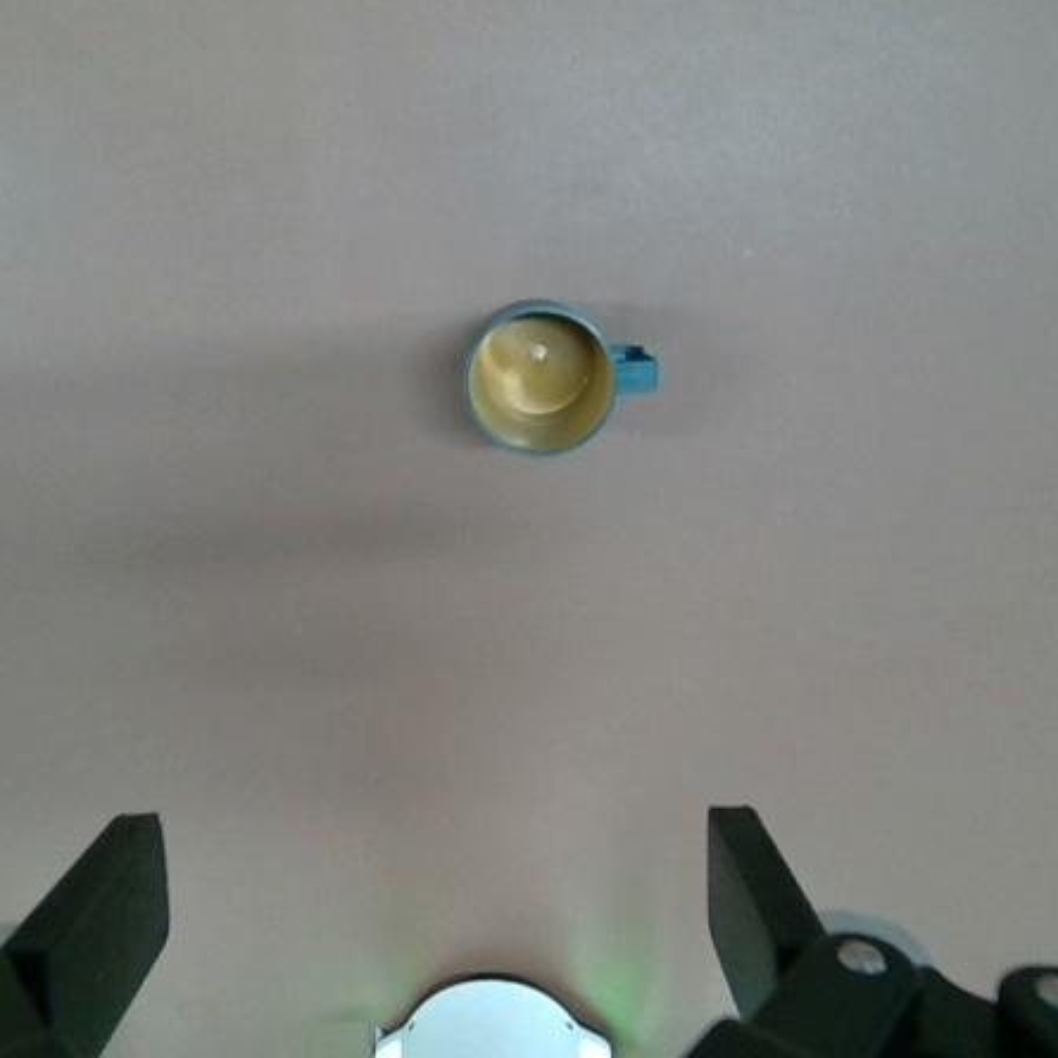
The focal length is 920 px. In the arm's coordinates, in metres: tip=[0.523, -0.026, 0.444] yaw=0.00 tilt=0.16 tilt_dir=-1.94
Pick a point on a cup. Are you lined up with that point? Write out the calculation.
Cup: pixel (548, 379)
Where the gripper would land: (511, 407)
Offset right in the picture ≈ 0.023 m
Offset up in the picture ≈ 0.017 m
Picture right, in the arm's axes = (cos(yaw), sin(yaw)) = (cos(0.00), sin(0.00)) = (1.000, 0.000)
Picture up, in the arm's axes = (-sin(yaw), cos(yaw)) = (0.000, 1.000)
Move = offset right × picture right + offset up × picture up = 0.023 × (1.000, 0.000) + 0.017 × (0.000, 1.000) = (0.023, 0.017) m
Target = tip + move = (0.523, -0.026) + (0.023, 0.017) = (0.546, -0.009) m
Distance to move = √(0.023² + 0.017²) = 0.029 m
Lined up (within 0.02 m)? 0.029 ≥ 0.02, so no
